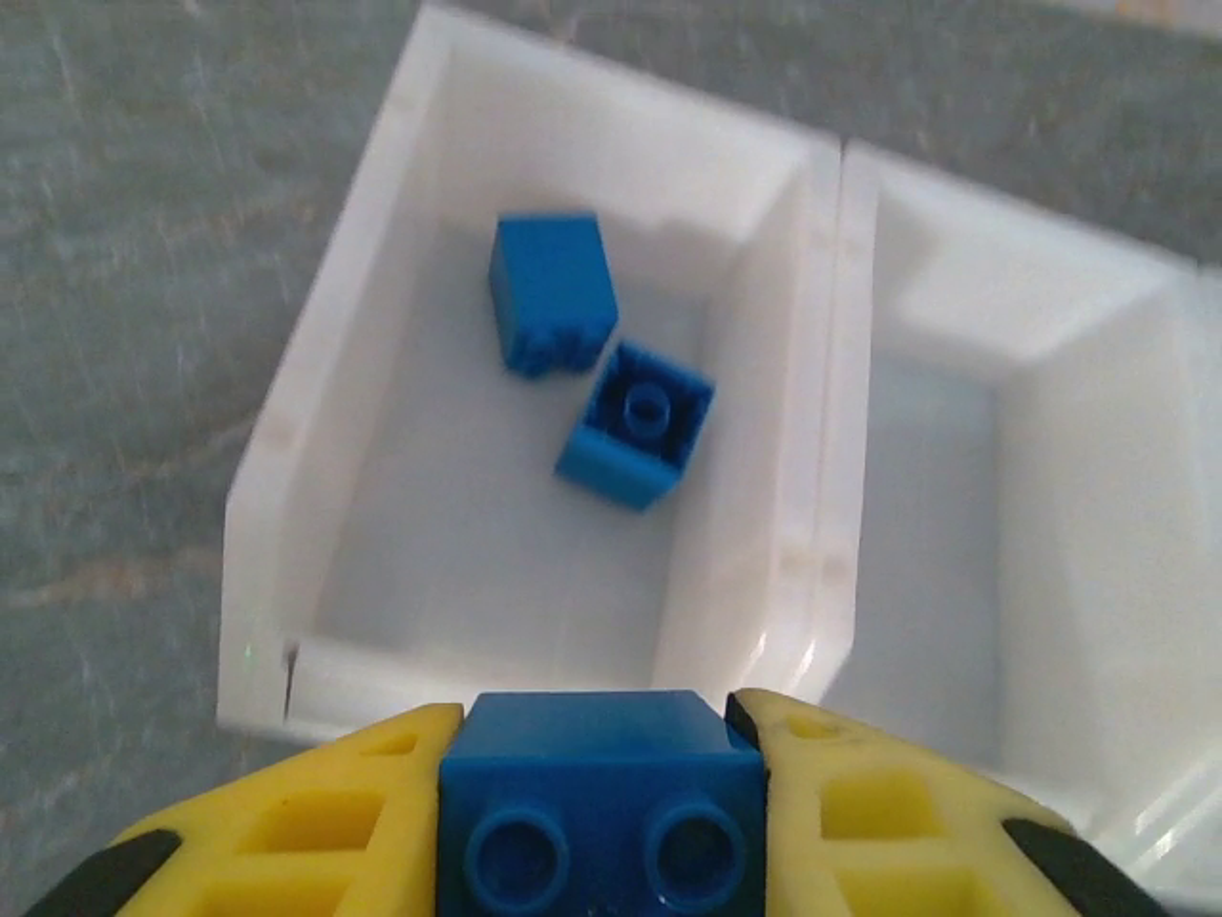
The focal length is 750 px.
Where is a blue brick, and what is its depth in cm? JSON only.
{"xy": [631, 447], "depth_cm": 21.7}
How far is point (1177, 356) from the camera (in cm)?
21.9
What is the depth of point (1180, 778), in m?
0.19
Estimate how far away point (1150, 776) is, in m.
0.19
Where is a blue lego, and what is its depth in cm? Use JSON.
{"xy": [592, 803], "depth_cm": 6.6}
